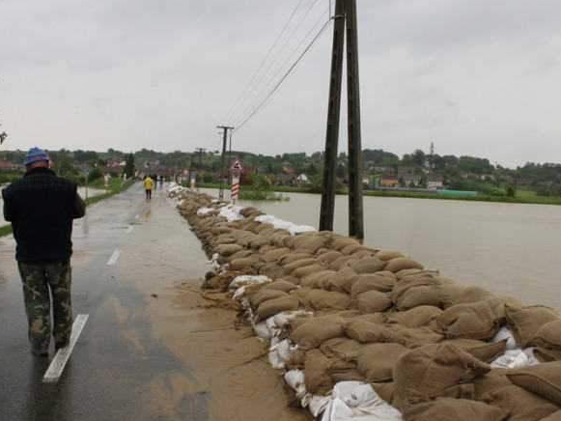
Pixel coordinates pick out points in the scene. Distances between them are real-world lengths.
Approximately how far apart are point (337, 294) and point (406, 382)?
2627mm

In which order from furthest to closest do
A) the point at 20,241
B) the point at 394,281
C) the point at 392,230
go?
the point at 392,230
the point at 394,281
the point at 20,241

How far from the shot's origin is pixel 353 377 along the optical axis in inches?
141

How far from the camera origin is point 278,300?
5607 mm

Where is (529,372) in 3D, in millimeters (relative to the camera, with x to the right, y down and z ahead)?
(1322, 858, 2840)

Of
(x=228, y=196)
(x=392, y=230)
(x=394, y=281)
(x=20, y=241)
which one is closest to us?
(x=20, y=241)

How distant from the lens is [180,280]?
8436 millimetres

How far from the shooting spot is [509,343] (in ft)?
12.2

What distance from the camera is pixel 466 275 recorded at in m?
13.6

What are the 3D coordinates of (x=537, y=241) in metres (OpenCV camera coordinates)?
(10.99, 1.34, 22.88)

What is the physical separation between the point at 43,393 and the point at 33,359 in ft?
2.57

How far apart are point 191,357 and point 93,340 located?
1.04 meters

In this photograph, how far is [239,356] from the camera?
16.1 feet

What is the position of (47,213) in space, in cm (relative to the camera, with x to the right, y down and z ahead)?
(-203, 3, 459)

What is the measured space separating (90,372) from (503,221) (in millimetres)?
34600

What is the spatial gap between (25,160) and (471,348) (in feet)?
12.8

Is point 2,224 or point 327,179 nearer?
point 327,179

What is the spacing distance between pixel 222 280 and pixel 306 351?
3.79 meters

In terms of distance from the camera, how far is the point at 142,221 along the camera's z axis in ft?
62.6

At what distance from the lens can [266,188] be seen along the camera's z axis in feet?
173

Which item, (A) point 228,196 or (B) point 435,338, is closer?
(B) point 435,338

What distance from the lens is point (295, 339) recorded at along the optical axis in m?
4.47

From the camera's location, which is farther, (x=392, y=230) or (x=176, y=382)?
(x=392, y=230)
